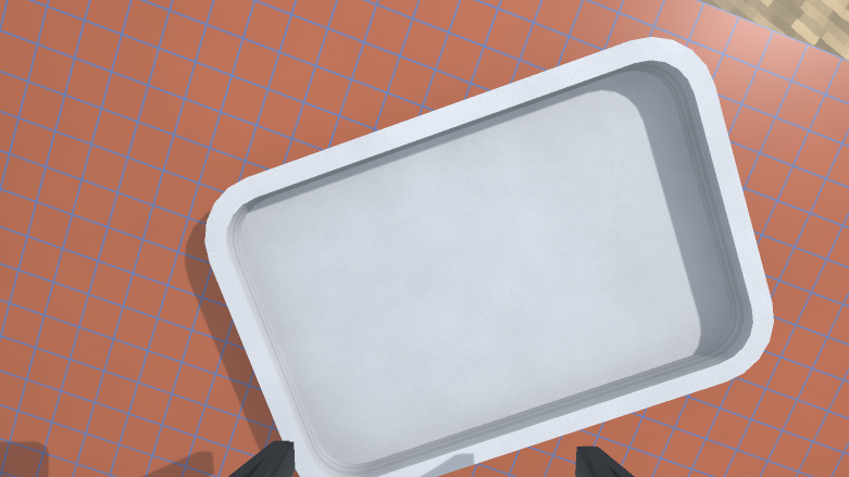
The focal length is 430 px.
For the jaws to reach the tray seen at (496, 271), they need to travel 0.022 m to the right, 0.045 m up and 0.041 m forward.
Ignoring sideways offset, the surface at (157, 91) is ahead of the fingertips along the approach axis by 0.043 m.
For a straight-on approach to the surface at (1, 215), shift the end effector 0.155 m to the left and 0.065 m up.
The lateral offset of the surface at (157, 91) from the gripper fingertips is 0.097 m to the left.
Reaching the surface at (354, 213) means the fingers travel 0.028 m to the left, 0.065 m up and 0.041 m forward.
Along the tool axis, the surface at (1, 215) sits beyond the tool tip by 0.040 m.
